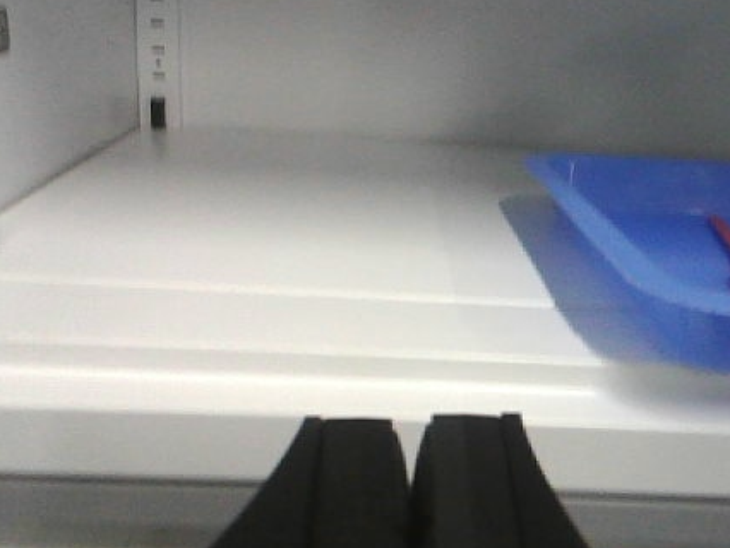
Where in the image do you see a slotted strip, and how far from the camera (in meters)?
[155,4], 0.626 meters

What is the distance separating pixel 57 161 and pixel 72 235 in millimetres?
112

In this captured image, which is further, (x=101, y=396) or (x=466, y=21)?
(x=466, y=21)

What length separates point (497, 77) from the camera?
648 millimetres

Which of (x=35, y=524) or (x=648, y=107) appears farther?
(x=648, y=107)

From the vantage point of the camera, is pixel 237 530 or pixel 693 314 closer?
pixel 237 530

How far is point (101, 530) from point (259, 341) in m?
0.073

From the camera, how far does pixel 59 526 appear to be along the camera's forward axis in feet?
0.848

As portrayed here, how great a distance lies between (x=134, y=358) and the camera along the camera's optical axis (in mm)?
270

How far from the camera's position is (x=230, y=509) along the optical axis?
0.258m

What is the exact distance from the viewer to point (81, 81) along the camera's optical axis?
1.674 feet

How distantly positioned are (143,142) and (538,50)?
302 mm

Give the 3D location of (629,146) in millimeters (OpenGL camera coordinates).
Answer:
(211, 102, -664)

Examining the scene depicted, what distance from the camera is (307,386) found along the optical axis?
10.52 inches

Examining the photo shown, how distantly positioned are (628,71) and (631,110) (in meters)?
0.031

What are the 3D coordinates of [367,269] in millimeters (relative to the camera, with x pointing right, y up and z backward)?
(1, 2, -358)

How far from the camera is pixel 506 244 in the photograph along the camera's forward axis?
0.403 metres

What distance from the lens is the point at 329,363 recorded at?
10.74 inches
